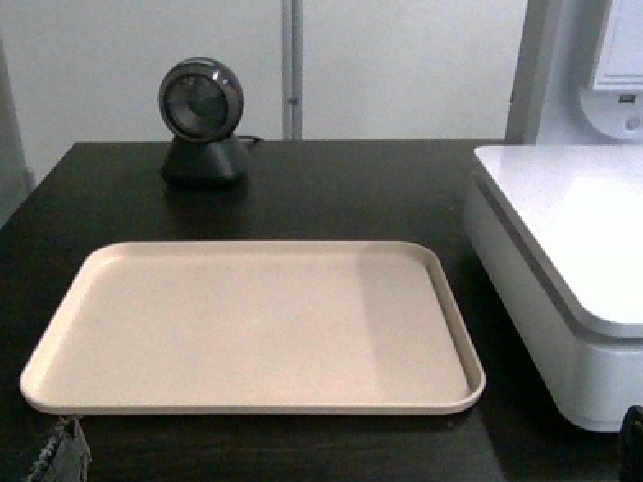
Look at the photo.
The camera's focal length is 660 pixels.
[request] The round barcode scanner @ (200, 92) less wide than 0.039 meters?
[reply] no
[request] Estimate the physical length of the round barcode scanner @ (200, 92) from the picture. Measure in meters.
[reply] 0.134
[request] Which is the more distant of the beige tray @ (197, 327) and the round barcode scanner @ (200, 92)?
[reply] round barcode scanner
